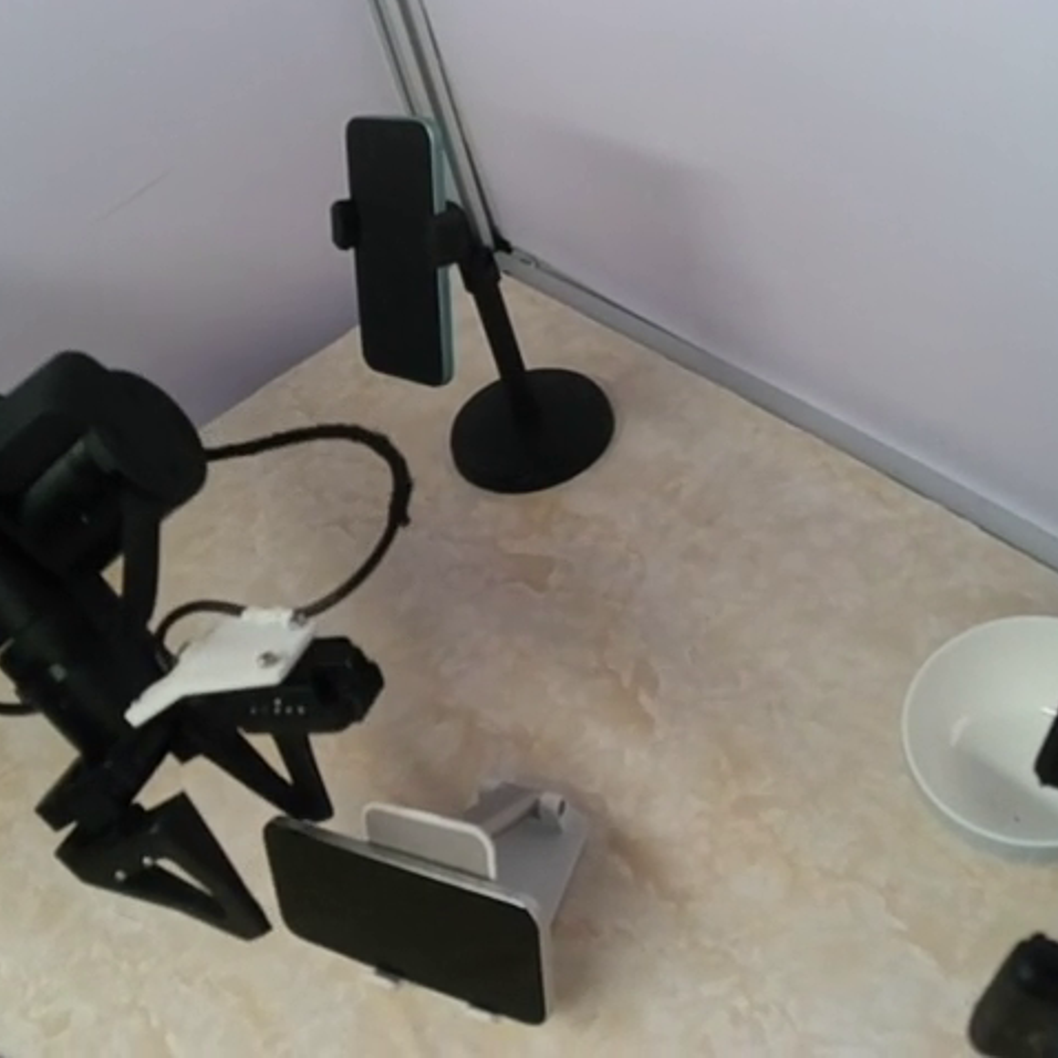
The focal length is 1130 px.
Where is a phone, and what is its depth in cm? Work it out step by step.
Pixel: (392, 151)
Opposite edges: (393, 118), (407, 379)
Apparent span = sqrt((407 - 393)^2 + (379 - 118)^2) = 261 px
Physical span: about 14.5 cm
Distance = focal length * physical span / apparent span = 1130 * 14.5 / 261 = 62.8 cm
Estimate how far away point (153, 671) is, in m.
0.435
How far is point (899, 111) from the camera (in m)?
0.528
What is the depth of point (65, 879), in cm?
60.3
